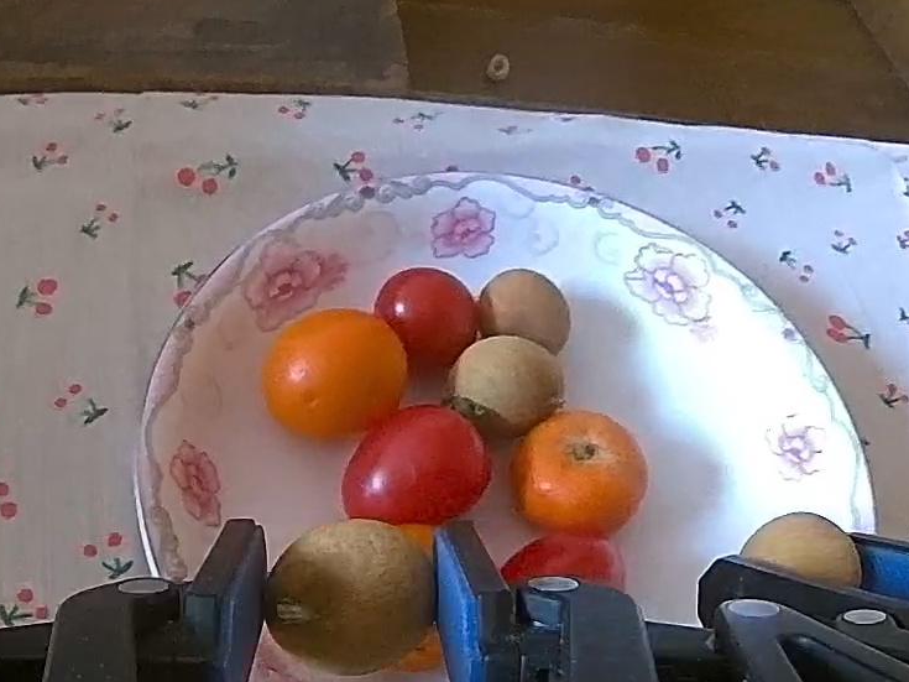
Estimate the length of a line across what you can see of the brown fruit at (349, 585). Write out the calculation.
Actual size ~ 2.5 cm
Opposite edges: (349, 520), (349, 675)
Apparent size = 675 - 520 = 155 px
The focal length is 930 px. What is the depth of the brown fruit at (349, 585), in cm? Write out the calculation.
Distance from the camera = focal length * actual size / apparent size = 930 * 2.5 / 155 = 15.0 cm
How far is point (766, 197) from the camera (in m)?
0.33
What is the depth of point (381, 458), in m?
0.21
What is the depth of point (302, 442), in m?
0.23
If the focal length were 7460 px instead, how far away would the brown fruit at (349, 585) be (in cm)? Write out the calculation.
Distance from the camera = focal length * actual size / apparent size = 7460 * 2.5 / 155 = 120.3 cm
